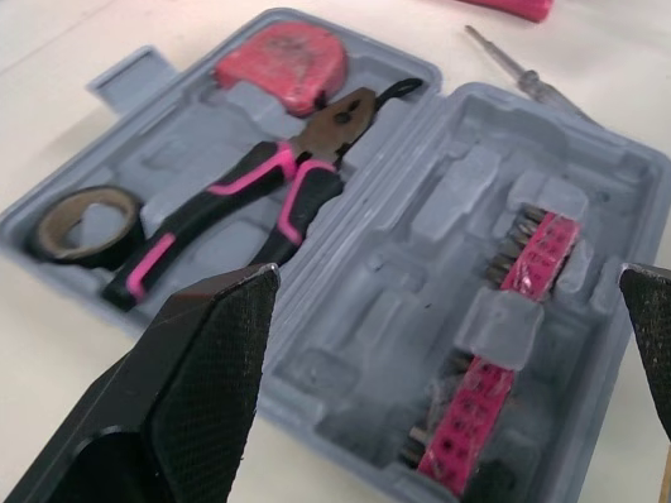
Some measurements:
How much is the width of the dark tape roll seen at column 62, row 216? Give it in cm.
4.6 cm
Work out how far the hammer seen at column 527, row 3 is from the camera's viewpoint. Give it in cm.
34.2 cm
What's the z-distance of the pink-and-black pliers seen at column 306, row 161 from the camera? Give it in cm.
24.9 cm
